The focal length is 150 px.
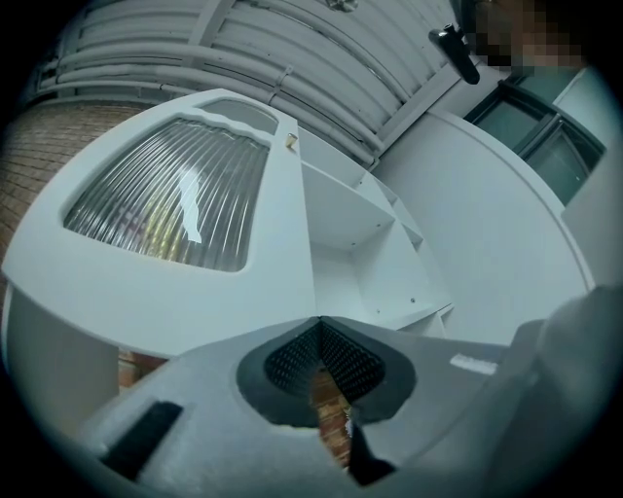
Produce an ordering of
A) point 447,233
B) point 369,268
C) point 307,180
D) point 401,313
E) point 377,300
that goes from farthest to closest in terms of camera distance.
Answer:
point 447,233 > point 369,268 > point 377,300 > point 401,313 > point 307,180

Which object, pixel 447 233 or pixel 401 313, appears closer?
pixel 401 313

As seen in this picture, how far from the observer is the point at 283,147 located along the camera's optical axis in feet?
0.758

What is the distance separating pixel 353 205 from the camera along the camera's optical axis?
402mm

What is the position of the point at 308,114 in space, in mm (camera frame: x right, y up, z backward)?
(-40, 943, -825)

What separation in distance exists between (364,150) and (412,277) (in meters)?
1.184

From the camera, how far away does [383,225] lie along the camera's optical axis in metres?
0.488

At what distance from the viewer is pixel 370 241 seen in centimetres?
53.8

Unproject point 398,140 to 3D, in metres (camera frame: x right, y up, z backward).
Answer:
(0.856, 1.083, -1.165)

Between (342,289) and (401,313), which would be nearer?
(401,313)

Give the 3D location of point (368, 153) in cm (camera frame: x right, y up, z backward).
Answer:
(48.3, 83.6, -112.2)

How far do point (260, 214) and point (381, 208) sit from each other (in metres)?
0.396

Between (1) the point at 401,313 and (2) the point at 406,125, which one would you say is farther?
(2) the point at 406,125

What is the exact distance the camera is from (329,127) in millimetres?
918

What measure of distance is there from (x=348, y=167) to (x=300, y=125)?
2.193ft

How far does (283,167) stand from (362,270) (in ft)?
1.530

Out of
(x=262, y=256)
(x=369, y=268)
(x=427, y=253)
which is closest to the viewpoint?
(x=262, y=256)

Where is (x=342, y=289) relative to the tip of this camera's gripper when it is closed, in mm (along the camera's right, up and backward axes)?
(89, -90, -377)

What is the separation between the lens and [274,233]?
0.441 feet

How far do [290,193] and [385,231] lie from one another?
0.433 metres

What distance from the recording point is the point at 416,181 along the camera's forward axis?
982 millimetres

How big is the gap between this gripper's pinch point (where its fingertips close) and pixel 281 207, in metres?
0.113

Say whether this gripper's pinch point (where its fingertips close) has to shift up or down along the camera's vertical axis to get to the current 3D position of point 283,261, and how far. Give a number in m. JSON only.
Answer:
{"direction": "up", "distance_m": 0.041}

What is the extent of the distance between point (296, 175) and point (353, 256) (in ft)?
1.500

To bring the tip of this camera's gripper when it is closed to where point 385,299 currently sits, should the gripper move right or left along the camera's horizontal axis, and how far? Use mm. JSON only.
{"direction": "right", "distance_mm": 230}

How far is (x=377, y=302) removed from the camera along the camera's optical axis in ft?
1.516

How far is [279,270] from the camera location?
12.3cm
